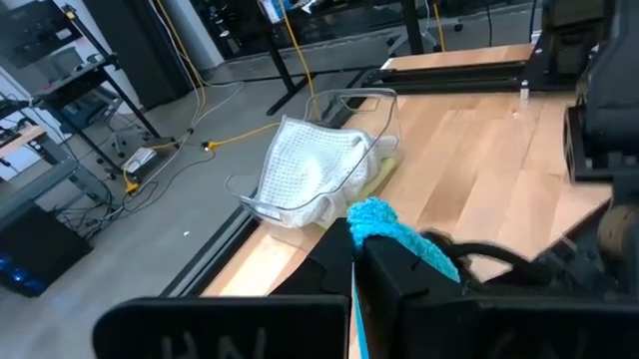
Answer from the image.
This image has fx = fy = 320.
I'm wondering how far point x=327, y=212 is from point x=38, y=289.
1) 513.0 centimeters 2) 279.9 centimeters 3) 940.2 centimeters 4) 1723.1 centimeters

2

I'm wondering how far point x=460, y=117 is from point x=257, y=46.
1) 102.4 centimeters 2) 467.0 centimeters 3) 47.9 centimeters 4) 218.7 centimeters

2

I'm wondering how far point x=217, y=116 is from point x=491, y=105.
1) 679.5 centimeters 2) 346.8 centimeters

2

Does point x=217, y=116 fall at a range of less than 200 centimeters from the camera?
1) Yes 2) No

2

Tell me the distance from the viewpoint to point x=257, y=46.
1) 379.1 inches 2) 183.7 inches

2

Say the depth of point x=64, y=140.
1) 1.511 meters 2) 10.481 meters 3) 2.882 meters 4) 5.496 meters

3

